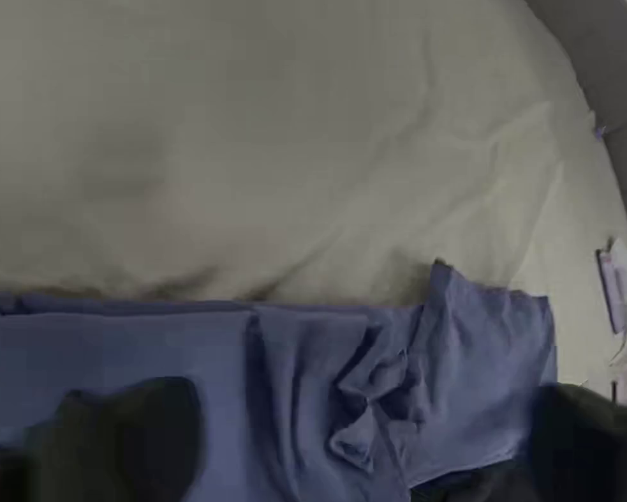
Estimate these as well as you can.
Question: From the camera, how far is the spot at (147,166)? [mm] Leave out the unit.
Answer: 201

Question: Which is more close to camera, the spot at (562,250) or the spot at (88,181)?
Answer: spot at (88,181)

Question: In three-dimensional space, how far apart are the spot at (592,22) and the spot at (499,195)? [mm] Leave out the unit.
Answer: 893

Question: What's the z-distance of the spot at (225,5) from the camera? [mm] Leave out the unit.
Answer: 270

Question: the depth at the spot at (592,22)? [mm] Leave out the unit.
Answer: 705

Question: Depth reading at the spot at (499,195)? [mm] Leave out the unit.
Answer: 415

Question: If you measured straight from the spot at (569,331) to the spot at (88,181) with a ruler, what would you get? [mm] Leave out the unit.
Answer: 597

